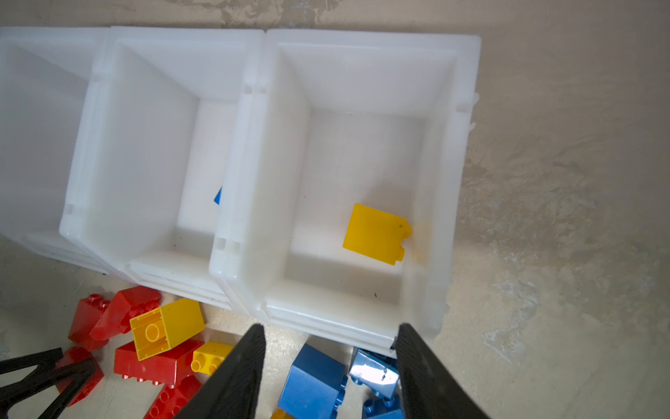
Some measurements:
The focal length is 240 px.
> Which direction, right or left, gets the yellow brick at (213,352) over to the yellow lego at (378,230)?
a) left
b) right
b) right
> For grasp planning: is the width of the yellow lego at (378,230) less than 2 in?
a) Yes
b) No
a) Yes
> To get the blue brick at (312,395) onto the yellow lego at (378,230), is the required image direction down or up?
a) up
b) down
a) up
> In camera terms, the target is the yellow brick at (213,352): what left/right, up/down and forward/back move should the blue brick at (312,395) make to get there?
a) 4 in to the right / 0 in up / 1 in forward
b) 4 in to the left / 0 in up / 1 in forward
b) 4 in to the left / 0 in up / 1 in forward
